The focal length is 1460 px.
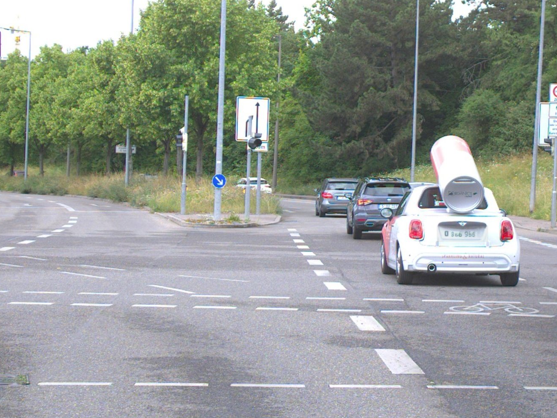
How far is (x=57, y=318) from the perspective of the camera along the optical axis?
1498 cm

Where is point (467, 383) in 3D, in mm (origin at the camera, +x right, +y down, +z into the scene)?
(1376, 1263, 10640)

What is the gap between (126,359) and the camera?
37.8ft

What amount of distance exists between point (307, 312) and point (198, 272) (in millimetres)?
6877

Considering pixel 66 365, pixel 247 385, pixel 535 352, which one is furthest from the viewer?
pixel 535 352

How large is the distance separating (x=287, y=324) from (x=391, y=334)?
1.38 m

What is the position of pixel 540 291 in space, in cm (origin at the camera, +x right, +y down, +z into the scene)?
(355, 110, 1971)

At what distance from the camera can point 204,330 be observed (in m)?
13.8

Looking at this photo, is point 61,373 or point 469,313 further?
point 469,313

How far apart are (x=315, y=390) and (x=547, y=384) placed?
175 cm

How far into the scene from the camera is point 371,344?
509 inches

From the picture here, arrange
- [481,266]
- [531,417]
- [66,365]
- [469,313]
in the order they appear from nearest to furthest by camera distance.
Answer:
1. [531,417]
2. [66,365]
3. [469,313]
4. [481,266]

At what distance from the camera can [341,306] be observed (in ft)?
55.4

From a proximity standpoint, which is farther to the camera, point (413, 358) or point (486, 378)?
point (413, 358)

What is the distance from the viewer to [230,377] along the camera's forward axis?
10.7m

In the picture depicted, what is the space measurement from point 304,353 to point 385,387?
6.19 feet

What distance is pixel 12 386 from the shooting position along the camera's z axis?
10.4 meters

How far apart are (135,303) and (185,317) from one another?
1.74m

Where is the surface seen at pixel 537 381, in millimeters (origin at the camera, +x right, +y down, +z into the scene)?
(1916, 1267, 10771)

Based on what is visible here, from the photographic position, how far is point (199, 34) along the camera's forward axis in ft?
205

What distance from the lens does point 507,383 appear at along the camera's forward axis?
34.7ft

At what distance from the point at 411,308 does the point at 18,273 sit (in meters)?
7.26

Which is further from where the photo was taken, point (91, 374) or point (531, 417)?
point (91, 374)
